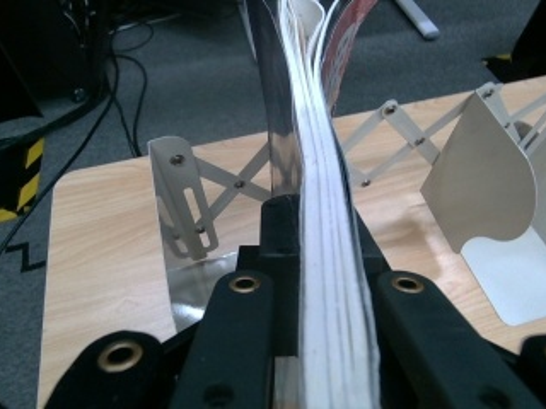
Is it the spot at column 463, row 108 or the spot at column 166, row 316 that's farther from the camera?
A) the spot at column 463, row 108
B) the spot at column 166, row 316
B
Determine whether the spot at column 65, row 236 or the spot at column 376, row 268 is closer to the camera.
A) the spot at column 376, row 268
B) the spot at column 65, row 236
A
What's the z-distance of the spot at column 454, row 212 from the camera?
A) 59.6 cm
B) 33.1 cm
B
How far away from the viewer does the spot at column 53, row 293 sit?
A) 34.6 cm
B) 17.2 cm
C) 140.2 cm
D) 69.7 cm
A
How far is the spot at column 480, row 80 from me, looking through this camera?
A) 144.0 cm
B) 310.2 cm
A
How much distance lies between the spot at column 65, row 236 and the spot at column 53, row 293, point to point?
A) 6.2 cm
B) 27.9 cm
C) 58.9 cm
D) 13.2 cm
A
